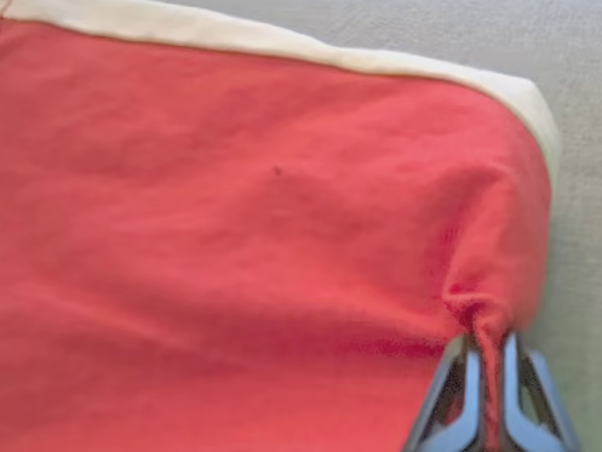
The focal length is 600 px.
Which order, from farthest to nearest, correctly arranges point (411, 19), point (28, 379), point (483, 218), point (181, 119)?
point (411, 19) → point (181, 119) → point (28, 379) → point (483, 218)

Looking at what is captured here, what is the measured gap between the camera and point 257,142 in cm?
17.6

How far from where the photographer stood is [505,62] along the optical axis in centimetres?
21.3

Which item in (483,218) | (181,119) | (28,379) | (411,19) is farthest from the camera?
(411,19)

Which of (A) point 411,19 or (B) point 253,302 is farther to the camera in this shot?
(A) point 411,19

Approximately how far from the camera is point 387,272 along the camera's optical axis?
138mm

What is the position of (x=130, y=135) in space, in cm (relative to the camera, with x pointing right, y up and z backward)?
(-4.6, 2.5, -19.1)

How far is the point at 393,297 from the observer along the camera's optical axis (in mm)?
134

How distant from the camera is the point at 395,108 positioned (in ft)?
0.542

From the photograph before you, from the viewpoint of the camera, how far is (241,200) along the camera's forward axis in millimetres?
164

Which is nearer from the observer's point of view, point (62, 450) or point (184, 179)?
point (62, 450)

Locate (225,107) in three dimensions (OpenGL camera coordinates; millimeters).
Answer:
(-20, 34, -186)

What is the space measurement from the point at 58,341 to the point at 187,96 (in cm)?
7.7

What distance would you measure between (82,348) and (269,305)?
4.3 cm

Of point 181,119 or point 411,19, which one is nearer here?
point 181,119

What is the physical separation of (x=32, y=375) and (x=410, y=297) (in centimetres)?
8.5

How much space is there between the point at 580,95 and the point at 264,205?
11.3cm

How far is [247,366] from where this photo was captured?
13.9 cm

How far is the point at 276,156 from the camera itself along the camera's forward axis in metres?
0.169

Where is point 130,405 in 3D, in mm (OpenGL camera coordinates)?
(-35, -38, -141)

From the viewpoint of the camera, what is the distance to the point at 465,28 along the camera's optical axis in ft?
0.779

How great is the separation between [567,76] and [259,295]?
134 mm

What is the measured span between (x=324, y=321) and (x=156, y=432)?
0.132 ft
